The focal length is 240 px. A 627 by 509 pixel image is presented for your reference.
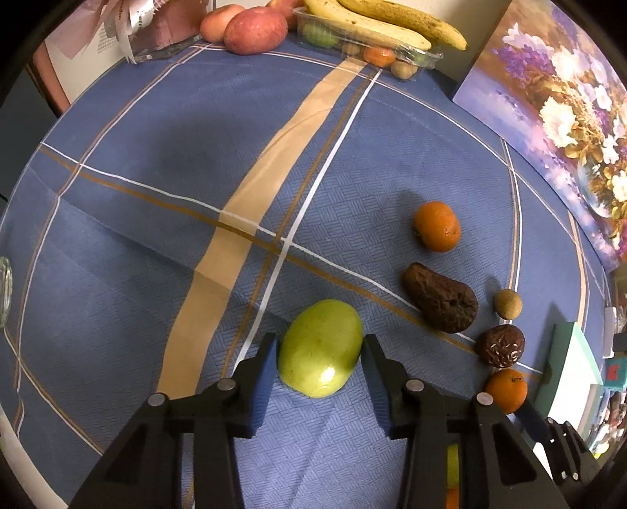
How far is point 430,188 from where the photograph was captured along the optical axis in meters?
0.169

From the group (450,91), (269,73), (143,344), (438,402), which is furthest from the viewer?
(450,91)

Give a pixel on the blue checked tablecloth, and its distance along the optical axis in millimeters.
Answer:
[156, 204], 134 millimeters

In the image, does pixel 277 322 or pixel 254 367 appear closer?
pixel 254 367

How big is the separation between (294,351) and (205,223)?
96mm

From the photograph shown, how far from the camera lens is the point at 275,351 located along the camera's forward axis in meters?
0.103

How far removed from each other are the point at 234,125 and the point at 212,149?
2.8 centimetres

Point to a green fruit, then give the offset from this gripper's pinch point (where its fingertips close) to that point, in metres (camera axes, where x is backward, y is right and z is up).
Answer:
(319, 348), offset (0.032, 0.002, 0.004)

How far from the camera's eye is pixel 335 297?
139 mm

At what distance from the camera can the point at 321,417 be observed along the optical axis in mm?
124

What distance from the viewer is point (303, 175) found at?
15.3 cm

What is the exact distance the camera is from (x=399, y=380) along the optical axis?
0.246 feet

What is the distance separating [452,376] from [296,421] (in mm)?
112

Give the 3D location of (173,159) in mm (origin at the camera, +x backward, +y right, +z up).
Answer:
(-142, -108, 87)

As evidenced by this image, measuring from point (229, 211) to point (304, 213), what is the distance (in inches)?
1.85

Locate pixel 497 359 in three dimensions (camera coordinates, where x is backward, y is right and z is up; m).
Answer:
(-0.132, 0.132, -0.062)

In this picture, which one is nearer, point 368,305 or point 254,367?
point 254,367

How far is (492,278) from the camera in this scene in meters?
0.163

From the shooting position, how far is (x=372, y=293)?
143 millimetres
